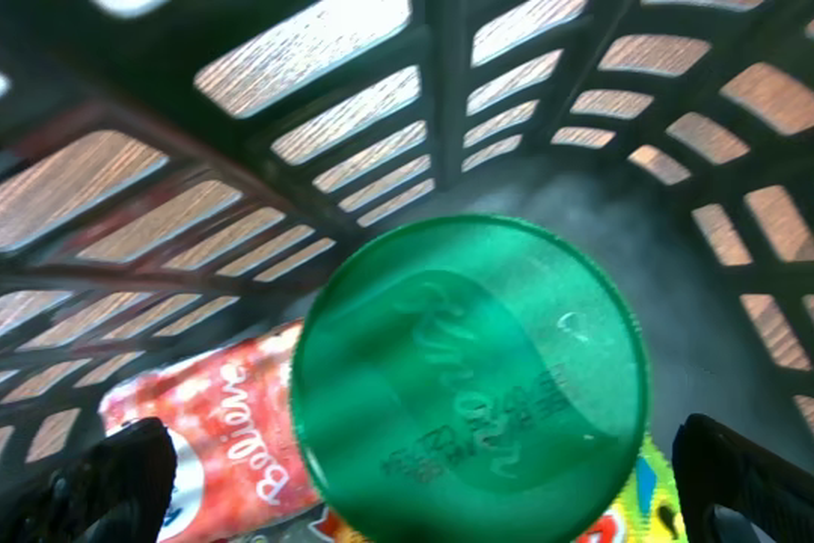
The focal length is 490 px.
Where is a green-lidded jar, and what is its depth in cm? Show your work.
Location: (471, 370)
Edge pixels: (293, 379), (647, 379)
Apparent span = 647 − 293 = 354 px
Real span ≈ 6.4 cm
Distance = focal length × real span ÷ apparent span = 490 × 6.4 ÷ 354 = 8.9 cm
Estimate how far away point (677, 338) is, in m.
0.172
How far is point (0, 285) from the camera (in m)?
0.071
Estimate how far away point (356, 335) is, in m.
0.087
